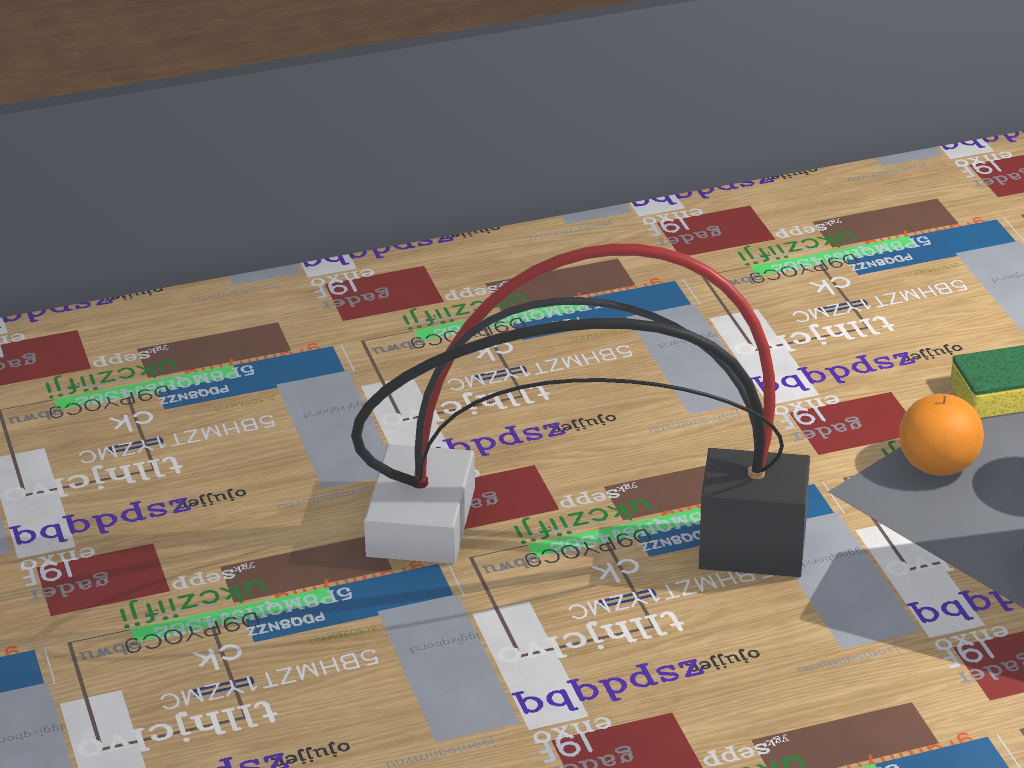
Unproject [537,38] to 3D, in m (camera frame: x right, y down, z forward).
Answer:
(0.027, -0.369, 2.993)

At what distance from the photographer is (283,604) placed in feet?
8.47

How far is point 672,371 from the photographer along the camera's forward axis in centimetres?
287.9

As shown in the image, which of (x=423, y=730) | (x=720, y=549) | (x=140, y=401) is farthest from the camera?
(x=140, y=401)

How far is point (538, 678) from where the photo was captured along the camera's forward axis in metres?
2.49

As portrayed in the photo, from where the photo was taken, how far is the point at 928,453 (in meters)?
2.69

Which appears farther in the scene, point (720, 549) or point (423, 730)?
point (720, 549)

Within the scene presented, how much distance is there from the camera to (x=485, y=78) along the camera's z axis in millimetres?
3000

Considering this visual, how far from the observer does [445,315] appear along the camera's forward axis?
2.97 m

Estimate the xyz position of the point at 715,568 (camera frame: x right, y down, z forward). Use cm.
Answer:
(19.0, 17.2, 261.0)

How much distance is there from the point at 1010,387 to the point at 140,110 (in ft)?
3.06

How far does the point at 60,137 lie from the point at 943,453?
955 mm

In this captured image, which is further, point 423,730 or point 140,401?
point 140,401

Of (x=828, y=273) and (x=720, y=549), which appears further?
(x=828, y=273)

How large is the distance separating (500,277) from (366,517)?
0.50 m

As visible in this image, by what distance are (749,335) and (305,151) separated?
51.1cm

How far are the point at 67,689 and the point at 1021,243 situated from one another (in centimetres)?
119.6

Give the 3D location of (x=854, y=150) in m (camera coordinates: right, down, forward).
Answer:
(0.393, -0.268, 3.209)

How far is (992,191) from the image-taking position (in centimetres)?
316.1

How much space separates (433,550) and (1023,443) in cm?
60.7

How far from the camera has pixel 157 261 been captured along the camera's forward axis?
2998 mm

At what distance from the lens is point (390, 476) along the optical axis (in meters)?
2.62

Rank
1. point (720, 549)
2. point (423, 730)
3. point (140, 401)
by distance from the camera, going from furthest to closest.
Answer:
point (140, 401), point (720, 549), point (423, 730)
